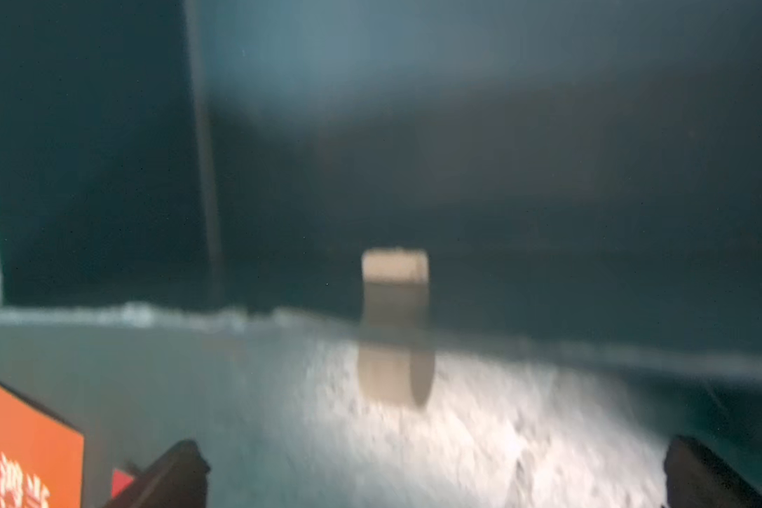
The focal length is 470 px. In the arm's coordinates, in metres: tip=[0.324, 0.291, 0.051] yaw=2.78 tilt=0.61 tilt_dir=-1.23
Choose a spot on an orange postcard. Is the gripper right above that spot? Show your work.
Orange postcard: at (19, 453)
Going straight down, the gripper lands at: (483, 399)
Gap right in the picture ≈ -0.228 m
Gap up in the picture ≈ -0.063 m
Picture right, in the arm's axes = (cos(yaw), sin(yaw)) = (cos(2.78), sin(2.78)) = (-0.935, 0.354)
Picture up, in the arm's axes = (-sin(yaw), cos(yaw)) = (-0.354, -0.935)
Move = gap right × picture right + gap up × picture up = -0.228 × (-0.935, 0.354) + (-0.063) × (-0.354, -0.935) = (0.235, -0.022) m
New position = tip + move = (0.324, 0.291) + (0.235, -0.022) = (0.559, 0.269) m
Distance to move = √(0.235² + (-0.022)²) = 0.236 m
Lined up (within 0.02 m)? 0.236 ≥ 0.02, so no
